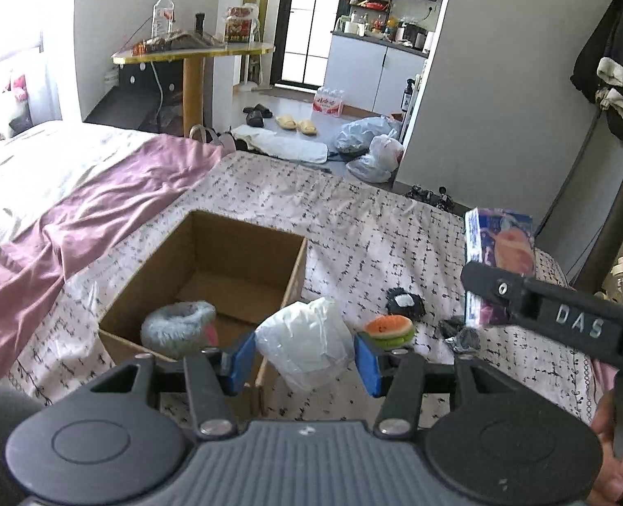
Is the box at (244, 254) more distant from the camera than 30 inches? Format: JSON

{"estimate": false}

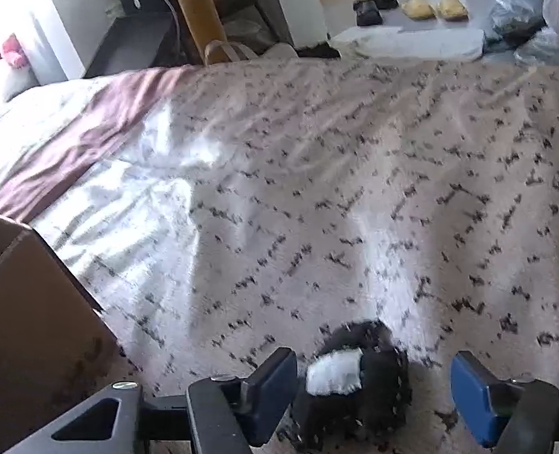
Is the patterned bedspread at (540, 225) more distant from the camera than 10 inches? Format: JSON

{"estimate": false}

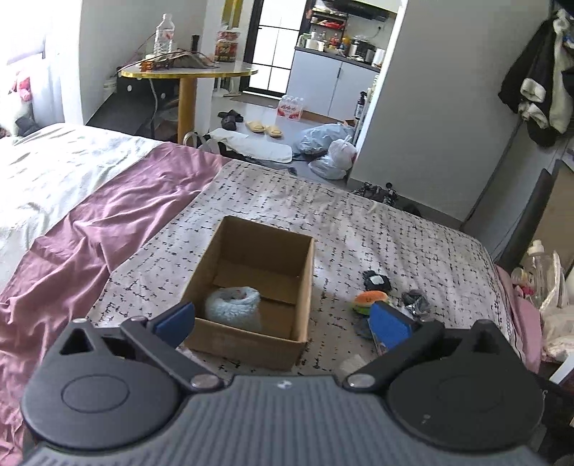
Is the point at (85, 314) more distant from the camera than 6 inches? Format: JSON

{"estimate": true}

